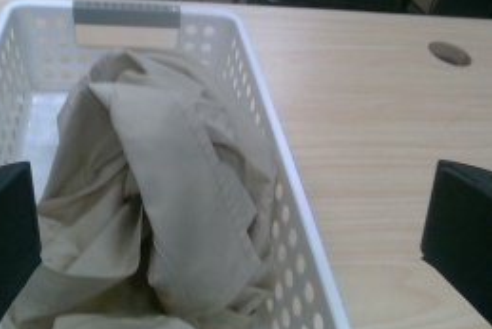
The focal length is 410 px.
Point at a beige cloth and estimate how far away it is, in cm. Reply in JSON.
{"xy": [147, 290], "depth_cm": 16.9}
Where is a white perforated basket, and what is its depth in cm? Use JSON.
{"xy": [54, 35], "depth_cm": 31.3}
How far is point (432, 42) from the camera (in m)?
0.487
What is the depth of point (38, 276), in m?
0.145
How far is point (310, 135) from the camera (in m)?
0.349
